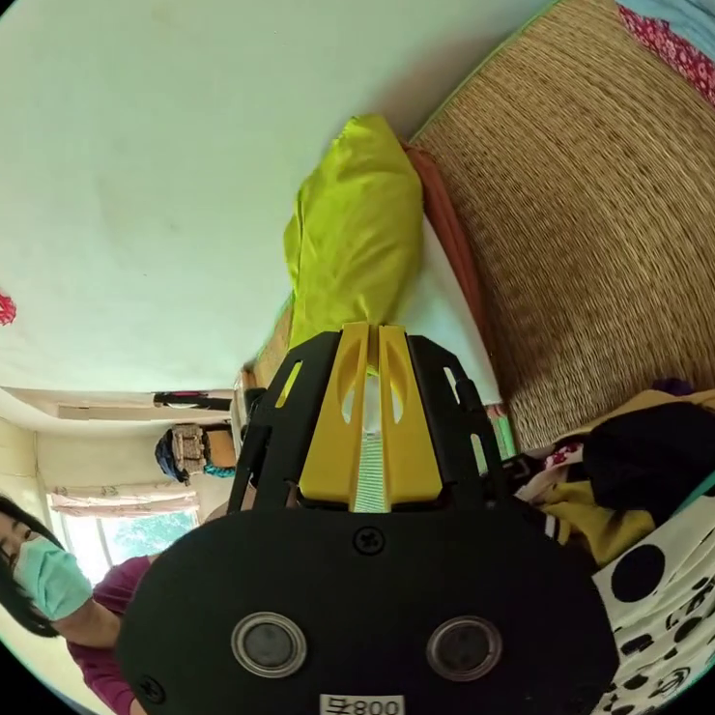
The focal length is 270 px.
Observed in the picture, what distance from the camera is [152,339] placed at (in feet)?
2.563

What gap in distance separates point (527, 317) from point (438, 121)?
0.891 feet

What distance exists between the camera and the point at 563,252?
0.172 meters

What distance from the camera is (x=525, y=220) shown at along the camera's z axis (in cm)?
19.5

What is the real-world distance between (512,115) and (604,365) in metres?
0.253

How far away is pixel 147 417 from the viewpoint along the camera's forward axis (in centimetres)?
197.7

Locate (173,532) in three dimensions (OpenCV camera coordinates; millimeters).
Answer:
(-2224, 2177, 2451)

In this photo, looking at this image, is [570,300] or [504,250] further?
[504,250]

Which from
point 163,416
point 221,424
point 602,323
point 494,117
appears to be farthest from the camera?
point 221,424

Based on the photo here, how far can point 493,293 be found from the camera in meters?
0.236

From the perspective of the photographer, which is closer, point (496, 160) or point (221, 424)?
point (496, 160)

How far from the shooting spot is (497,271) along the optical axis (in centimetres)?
22.9

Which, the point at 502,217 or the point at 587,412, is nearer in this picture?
the point at 587,412

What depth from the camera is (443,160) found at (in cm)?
25.8

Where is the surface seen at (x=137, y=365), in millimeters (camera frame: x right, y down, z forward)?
(-962, 58, 954)

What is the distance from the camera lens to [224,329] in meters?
0.841

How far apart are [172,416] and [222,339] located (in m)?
1.806

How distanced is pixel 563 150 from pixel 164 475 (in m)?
3.839

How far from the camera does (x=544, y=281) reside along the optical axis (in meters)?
0.191

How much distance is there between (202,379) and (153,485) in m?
2.420

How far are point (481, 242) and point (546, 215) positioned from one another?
72 mm

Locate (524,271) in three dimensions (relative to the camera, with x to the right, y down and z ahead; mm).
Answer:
(150, -75, 206)

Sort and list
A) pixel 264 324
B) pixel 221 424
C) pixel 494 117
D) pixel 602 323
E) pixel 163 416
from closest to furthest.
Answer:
pixel 602 323, pixel 494 117, pixel 264 324, pixel 163 416, pixel 221 424
